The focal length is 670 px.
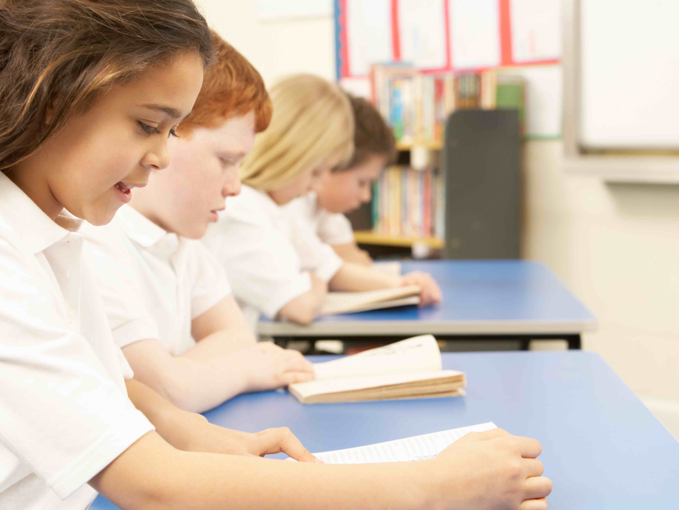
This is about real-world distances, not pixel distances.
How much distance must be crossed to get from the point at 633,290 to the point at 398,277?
1.20m

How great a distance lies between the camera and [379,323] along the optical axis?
1.55 metres

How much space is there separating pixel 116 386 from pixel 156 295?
22.3 inches

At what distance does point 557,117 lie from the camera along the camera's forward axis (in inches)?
113

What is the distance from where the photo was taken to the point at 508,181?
9.21 ft

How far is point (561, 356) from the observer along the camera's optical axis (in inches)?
47.5

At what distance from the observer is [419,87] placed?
296 centimetres

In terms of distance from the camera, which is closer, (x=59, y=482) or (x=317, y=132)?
(x=59, y=482)

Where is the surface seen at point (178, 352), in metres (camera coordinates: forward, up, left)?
(1.18, -0.17, 0.28)

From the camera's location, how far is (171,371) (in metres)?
0.95

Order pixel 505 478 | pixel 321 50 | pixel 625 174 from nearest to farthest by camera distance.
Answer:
1. pixel 505 478
2. pixel 625 174
3. pixel 321 50

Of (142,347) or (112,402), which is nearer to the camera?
(112,402)

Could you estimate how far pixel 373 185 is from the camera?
3263mm

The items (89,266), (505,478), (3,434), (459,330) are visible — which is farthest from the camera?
(459,330)

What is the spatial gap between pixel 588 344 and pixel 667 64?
3.80 ft

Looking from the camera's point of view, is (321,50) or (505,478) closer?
(505,478)

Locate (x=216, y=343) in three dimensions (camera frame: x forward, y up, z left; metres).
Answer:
(1.18, -0.16, 0.22)

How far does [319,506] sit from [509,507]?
0.62 ft

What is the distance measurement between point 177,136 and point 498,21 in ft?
7.52

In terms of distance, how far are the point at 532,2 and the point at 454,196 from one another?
91 cm

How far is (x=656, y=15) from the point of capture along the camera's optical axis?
7.56 feet

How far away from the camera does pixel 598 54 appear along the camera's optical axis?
248cm

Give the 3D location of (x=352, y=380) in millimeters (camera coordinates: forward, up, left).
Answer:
(1062, -199, -22)
